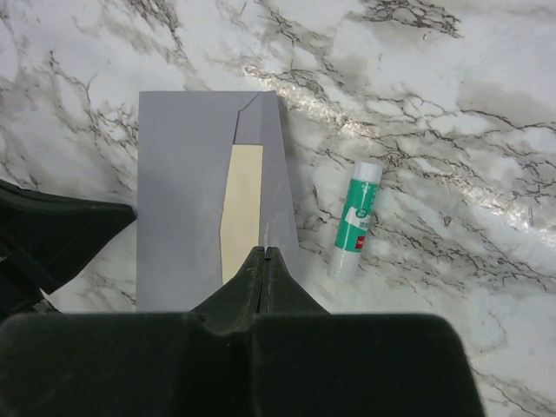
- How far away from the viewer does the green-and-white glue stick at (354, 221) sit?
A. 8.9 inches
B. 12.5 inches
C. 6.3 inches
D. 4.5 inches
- A
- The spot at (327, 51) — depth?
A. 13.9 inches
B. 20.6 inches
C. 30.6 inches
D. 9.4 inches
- D
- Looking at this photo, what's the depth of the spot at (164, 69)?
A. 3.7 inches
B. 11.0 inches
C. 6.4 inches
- B
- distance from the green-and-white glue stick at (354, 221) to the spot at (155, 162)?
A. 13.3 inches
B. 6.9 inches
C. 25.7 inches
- B
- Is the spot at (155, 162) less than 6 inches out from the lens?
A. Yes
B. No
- B
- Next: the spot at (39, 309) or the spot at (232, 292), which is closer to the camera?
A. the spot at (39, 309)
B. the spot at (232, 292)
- B
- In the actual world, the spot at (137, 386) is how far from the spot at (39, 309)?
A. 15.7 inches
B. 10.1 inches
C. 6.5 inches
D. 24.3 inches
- B
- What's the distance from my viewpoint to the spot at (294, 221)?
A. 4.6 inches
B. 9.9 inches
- B
